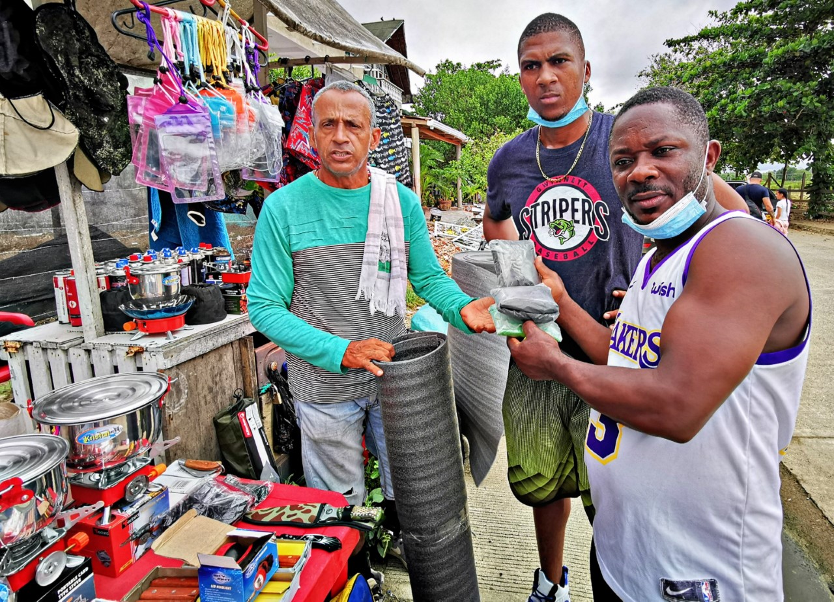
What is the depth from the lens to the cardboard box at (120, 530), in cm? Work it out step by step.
Edges: (78, 554), (169, 507)
Actual size across the line of sight ~ 29.9 cm
Size in the image = sqrt((169 - 78)**2 + (554 - 507)**2) = 102 px
Focal length ~ 500 px
Depth = focal length * actual size / size in the image = 500 * 29.9 / 102 = 146.6 cm
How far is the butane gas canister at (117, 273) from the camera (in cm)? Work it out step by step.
Edges: (118, 259), (116, 288)
Actual size across the line of sight ~ 15.5 cm
Size in the image = sqrt((118 - 116)**2 + (288 - 259)**2) = 29 px
Depth = focal length * actual size / size in the image = 500 * 15.5 / 29 = 267.2 cm
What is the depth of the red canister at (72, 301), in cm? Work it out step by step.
Edges: (68, 275), (76, 326)
Actual size across the line of sight ~ 26.6 cm
Size in the image = sqrt((76 - 68)**2 + (326 - 275)**2) = 52 px
Depth = focal length * actual size / size in the image = 500 * 26.6 / 52 = 255.8 cm
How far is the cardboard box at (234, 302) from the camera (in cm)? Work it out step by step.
Edges: (224, 303), (246, 303)
Actual size across the line of sight ~ 13.3 cm
Size in the image = 246 - 224 = 22 px
Depth = focal length * actual size / size in the image = 500 * 13.3 / 22 = 302.3 cm
